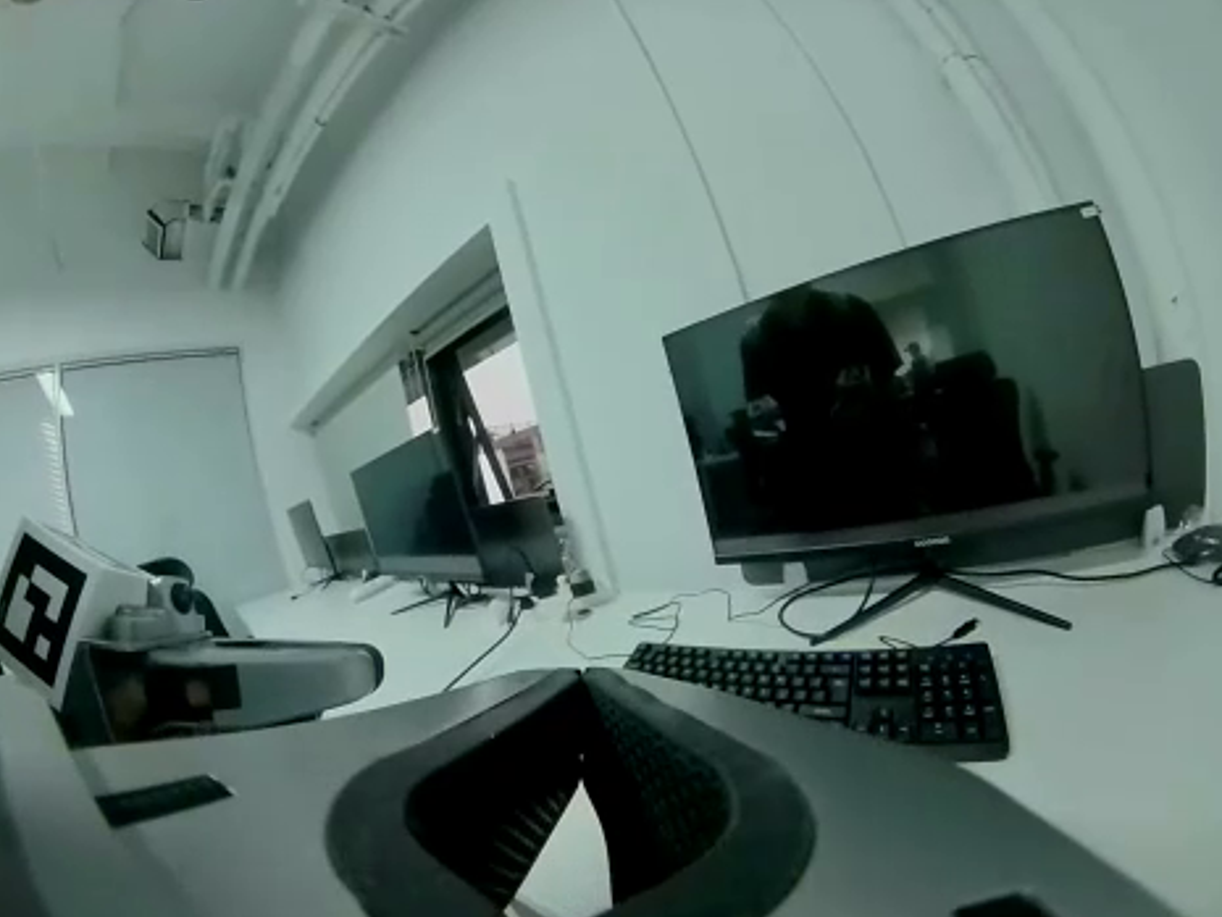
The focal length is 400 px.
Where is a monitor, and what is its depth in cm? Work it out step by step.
Position in the image: (416, 524)
Edges: (394, 451), (436, 578)
Span in the image = √((436 − 394)² + (578 − 451)²) = 134 px
Actual span ≈ 35.9 cm
Depth = focal length × actual span ÷ span in the image = 400 × 35.9 ÷ 134 = 107.2 cm
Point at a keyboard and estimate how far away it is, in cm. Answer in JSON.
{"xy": [884, 681], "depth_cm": 31.6}
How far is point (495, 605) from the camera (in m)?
0.984
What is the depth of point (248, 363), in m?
2.180
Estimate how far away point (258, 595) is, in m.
2.080
